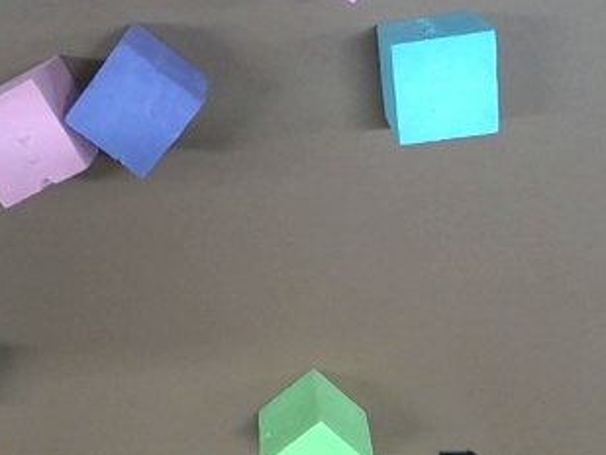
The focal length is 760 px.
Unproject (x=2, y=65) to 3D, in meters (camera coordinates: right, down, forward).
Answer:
(-0.192, -0.104, 0.472)

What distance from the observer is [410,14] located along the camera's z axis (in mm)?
469

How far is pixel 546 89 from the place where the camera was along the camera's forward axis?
0.493 meters

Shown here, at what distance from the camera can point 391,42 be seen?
0.427 meters

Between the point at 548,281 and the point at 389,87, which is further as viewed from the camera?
the point at 548,281

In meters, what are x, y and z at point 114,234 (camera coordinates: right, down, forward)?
(-0.132, 0.005, 0.529)

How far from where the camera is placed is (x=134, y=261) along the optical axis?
53.9 cm

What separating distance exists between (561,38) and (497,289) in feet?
0.604

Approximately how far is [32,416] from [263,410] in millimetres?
184

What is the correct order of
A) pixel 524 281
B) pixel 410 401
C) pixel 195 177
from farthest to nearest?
pixel 410 401 > pixel 524 281 > pixel 195 177

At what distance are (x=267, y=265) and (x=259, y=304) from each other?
33 mm

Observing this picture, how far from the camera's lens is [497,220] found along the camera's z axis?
53.5 centimetres

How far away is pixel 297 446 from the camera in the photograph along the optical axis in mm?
546

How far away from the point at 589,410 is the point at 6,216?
466mm

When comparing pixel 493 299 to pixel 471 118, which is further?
pixel 493 299

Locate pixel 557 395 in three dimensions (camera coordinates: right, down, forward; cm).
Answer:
(19.7, 13.0, 60.5)

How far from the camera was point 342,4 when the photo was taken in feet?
1.521

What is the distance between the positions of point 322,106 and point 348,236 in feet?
0.318

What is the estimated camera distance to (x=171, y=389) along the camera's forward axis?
59.0 cm

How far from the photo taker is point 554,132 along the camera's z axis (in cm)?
50.7

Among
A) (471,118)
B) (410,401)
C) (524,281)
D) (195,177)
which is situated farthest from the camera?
(410,401)

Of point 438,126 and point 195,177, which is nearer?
point 438,126

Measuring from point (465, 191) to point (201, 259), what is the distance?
190 mm
